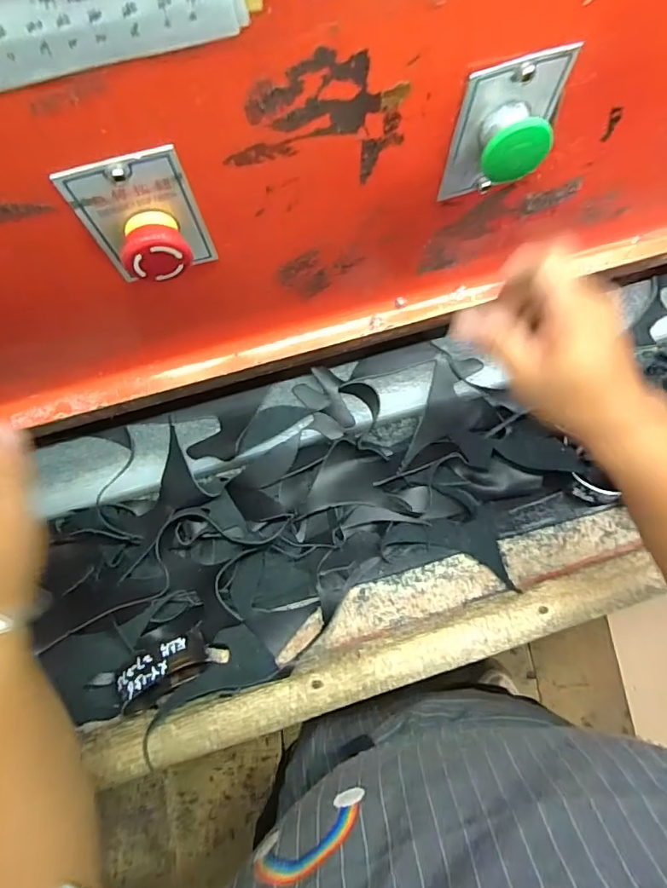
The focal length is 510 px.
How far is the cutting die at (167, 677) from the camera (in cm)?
43.6
